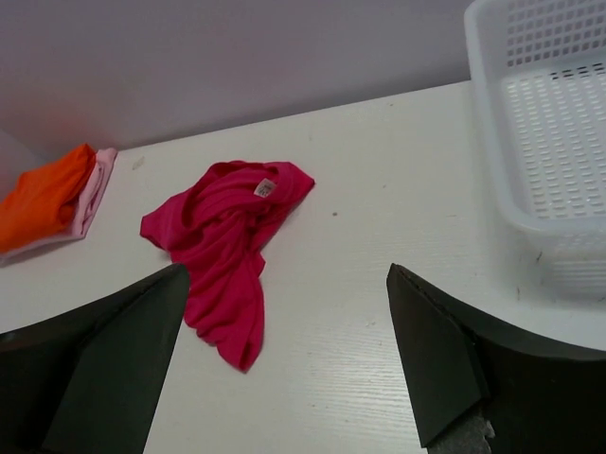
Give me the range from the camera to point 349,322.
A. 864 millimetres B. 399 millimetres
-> B. 399 millimetres
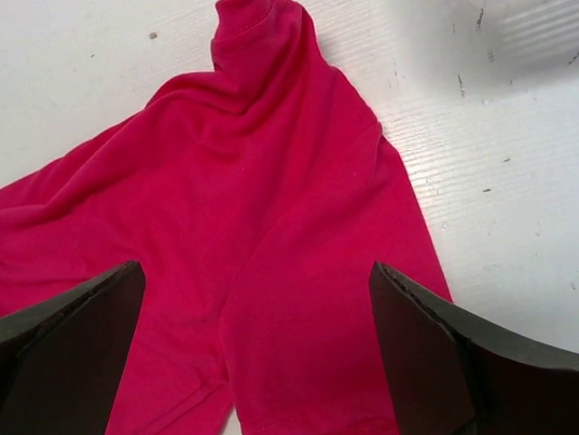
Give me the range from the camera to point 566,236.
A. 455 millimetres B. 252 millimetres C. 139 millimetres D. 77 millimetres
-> B. 252 millimetres
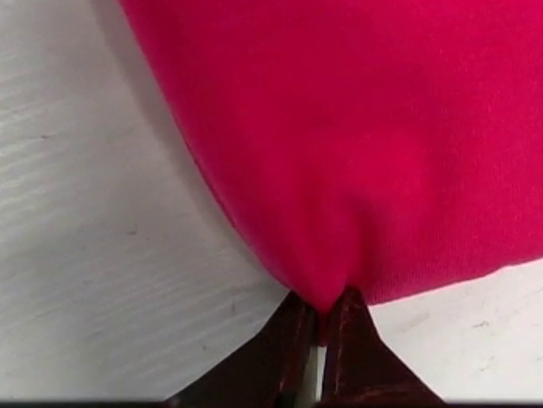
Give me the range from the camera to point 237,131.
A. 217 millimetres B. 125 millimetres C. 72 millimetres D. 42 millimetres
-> B. 125 millimetres
